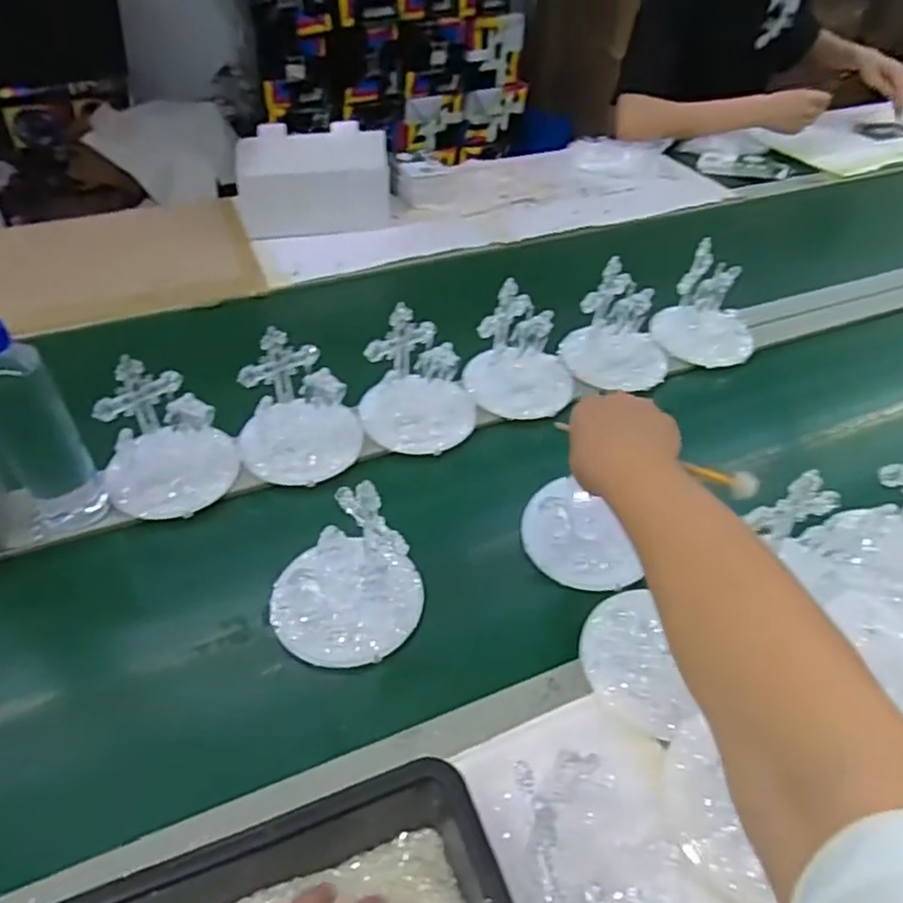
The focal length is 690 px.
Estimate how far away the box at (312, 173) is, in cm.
107.4
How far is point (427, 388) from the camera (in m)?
0.703
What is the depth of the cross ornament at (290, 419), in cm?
71.4
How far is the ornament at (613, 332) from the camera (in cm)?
85.6
